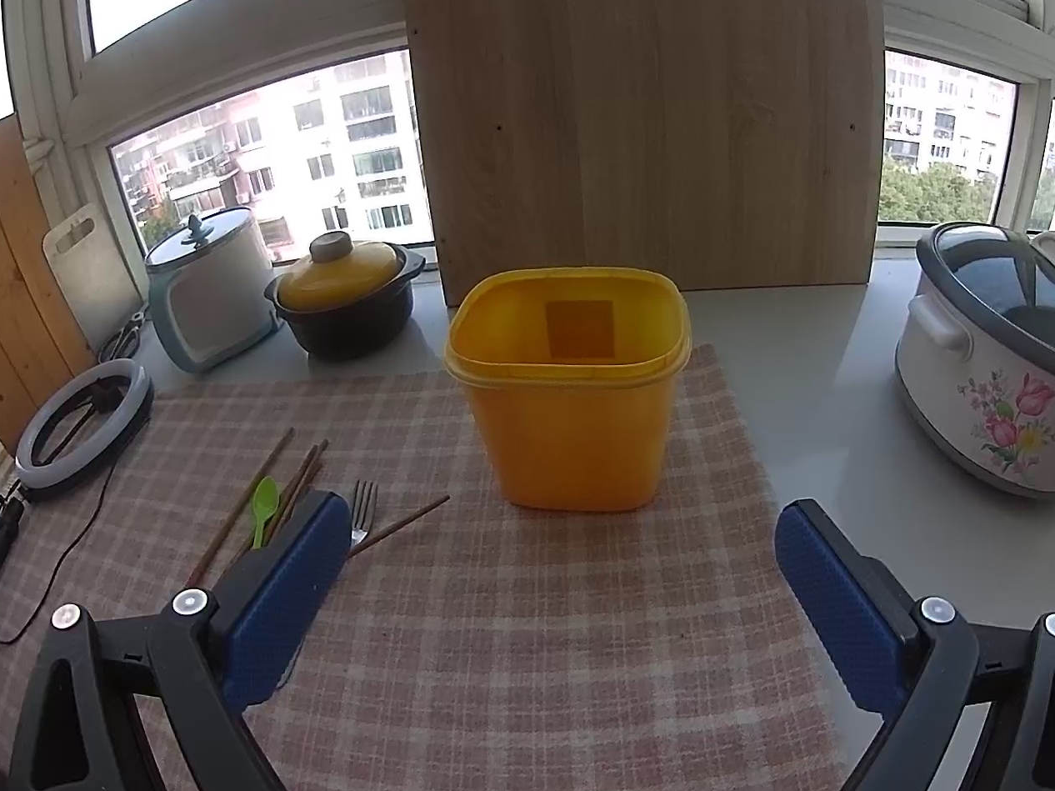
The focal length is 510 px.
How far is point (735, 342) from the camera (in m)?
0.511
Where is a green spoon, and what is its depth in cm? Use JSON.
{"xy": [265, 494], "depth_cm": 36.1}
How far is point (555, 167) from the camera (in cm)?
53.1
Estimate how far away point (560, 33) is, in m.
0.459
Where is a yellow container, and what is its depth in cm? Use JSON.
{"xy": [566, 438], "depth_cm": 30.0}
